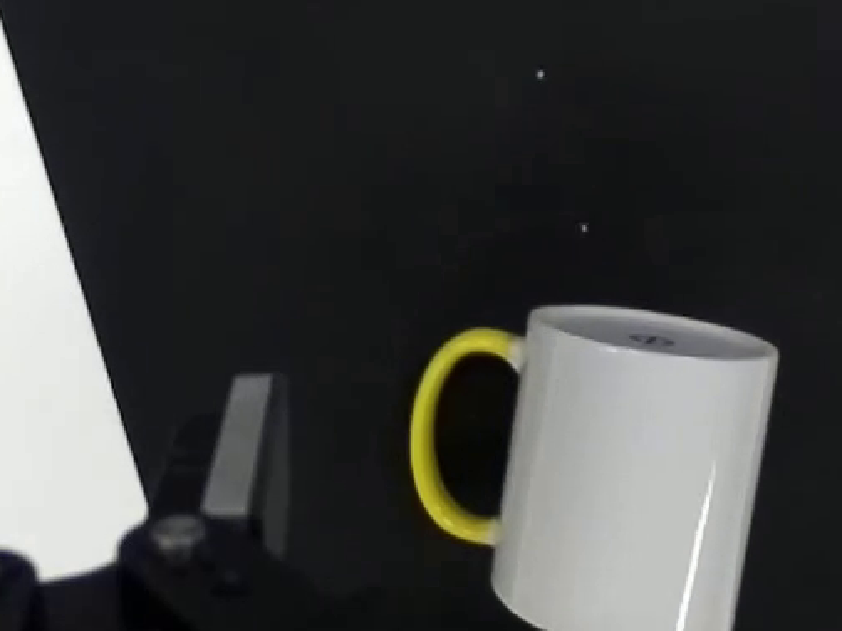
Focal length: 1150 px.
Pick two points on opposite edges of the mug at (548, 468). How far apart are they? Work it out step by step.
Physical size ≈ 11.9 cm
Opposite edges: (411, 445), (754, 504)
Size in pixels = √((754 - 411)² + (504 - 445)²) = 348 px
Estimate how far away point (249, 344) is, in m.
0.42
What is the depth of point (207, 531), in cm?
11.6
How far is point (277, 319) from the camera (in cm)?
41.6
